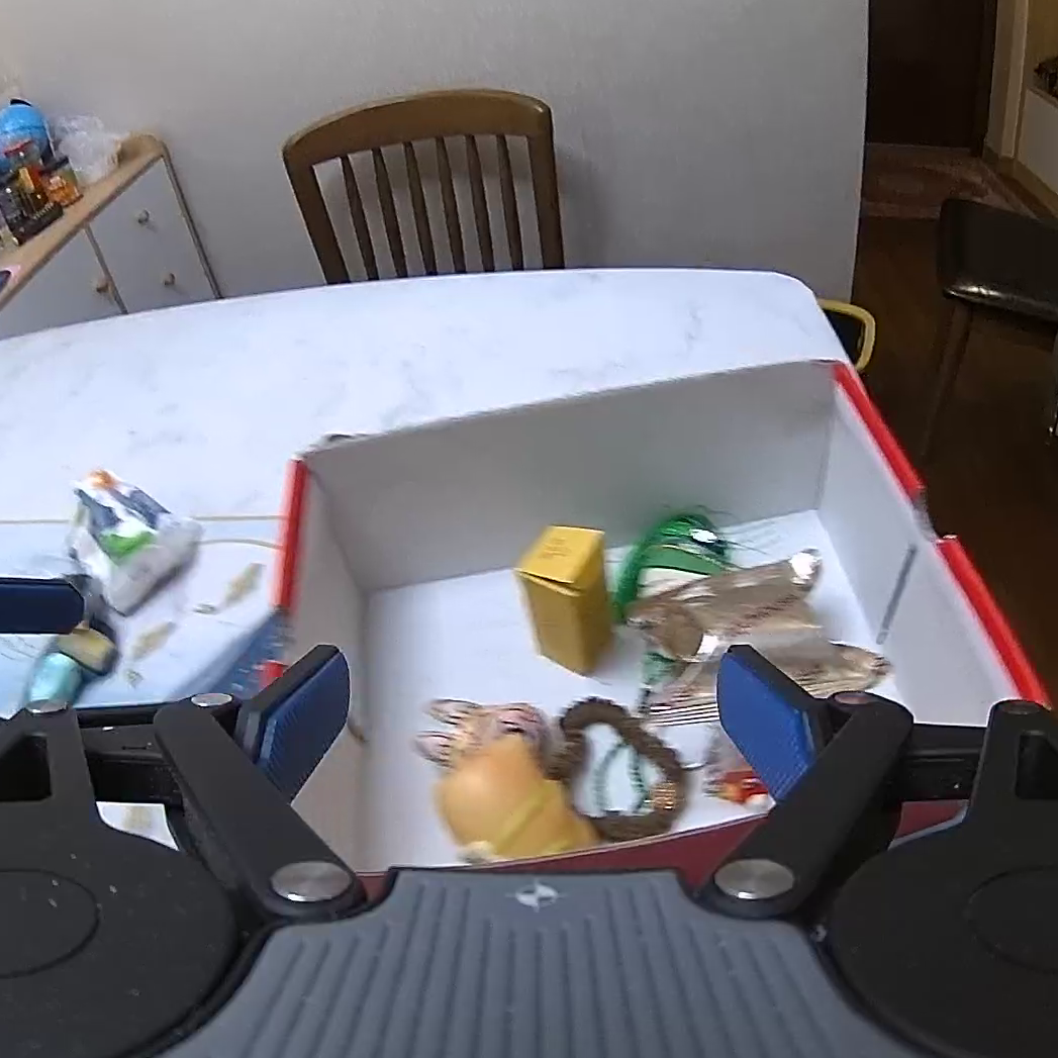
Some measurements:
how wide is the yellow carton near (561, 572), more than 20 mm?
Yes.
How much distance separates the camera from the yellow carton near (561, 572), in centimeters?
32.6 cm.
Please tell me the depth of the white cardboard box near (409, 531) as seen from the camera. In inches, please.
15.8 in.
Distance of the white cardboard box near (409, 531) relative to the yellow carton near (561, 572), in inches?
4.3 in.
